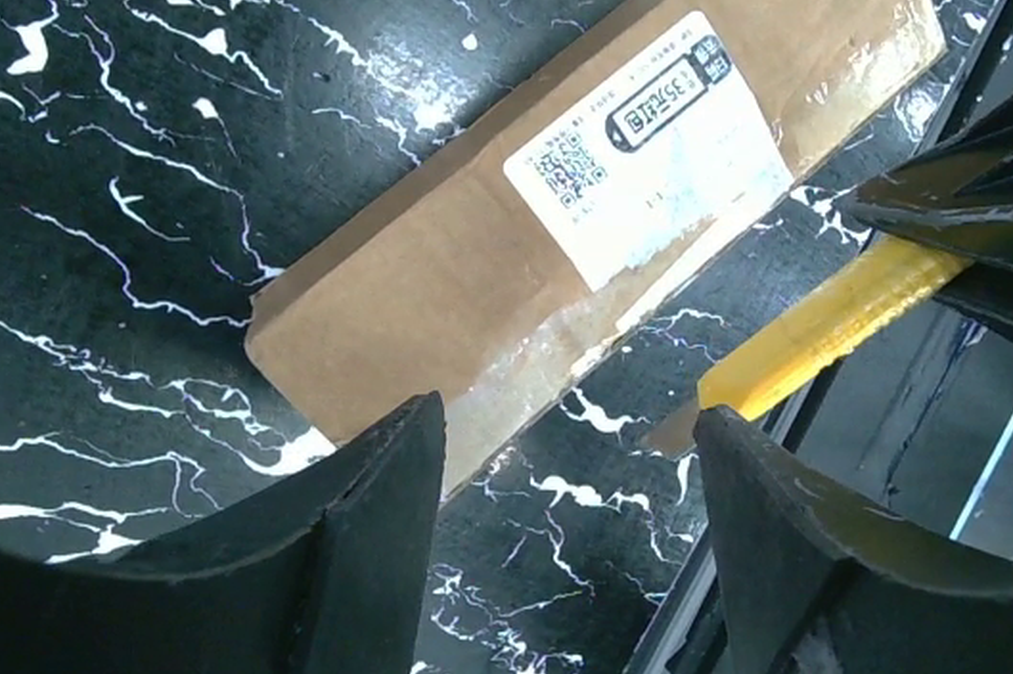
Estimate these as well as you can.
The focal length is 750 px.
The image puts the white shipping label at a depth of 219 mm.
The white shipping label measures 50 mm across.
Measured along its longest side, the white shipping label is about 75 mm.
